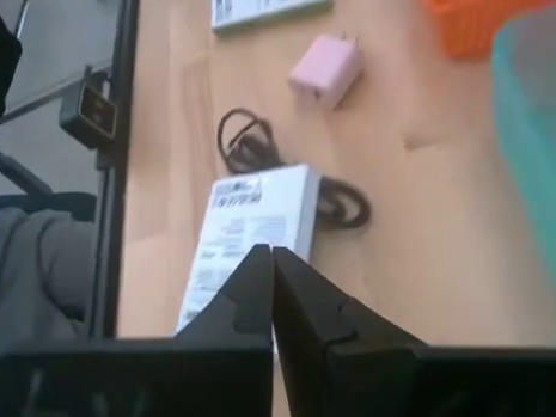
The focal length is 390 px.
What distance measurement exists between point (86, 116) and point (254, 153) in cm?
15.9

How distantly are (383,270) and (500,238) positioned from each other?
0.065 metres

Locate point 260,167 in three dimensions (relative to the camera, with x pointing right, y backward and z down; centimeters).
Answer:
(-1.4, -28.9, -3.0)

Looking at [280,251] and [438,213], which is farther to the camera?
[438,213]

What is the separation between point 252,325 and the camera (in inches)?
2.50

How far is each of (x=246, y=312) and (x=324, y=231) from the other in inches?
7.77

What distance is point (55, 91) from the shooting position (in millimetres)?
1721

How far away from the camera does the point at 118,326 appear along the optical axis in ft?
0.921

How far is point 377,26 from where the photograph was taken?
324mm

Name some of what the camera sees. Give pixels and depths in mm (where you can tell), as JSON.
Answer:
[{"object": "black coiled cable", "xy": [338, 204]}, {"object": "white packet", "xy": [246, 234], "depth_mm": 256}]

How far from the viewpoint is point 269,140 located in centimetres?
30.1

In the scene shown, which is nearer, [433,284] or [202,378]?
[202,378]

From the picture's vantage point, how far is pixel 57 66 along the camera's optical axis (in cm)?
181.2

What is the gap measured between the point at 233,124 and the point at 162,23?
0.200 m

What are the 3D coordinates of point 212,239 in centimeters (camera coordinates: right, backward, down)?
(-4.6, -26.5, 2.1)

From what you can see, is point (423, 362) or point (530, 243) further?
point (530, 243)

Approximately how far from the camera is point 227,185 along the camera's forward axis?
0.278 metres

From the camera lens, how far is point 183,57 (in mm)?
392
